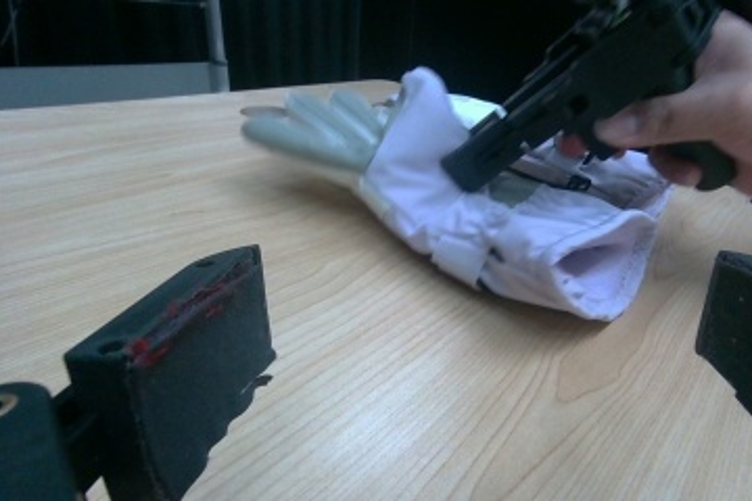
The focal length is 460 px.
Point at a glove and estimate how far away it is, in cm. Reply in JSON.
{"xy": [546, 245], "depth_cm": 19.3}
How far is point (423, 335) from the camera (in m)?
0.198
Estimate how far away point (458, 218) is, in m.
0.230
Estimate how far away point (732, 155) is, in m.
0.214
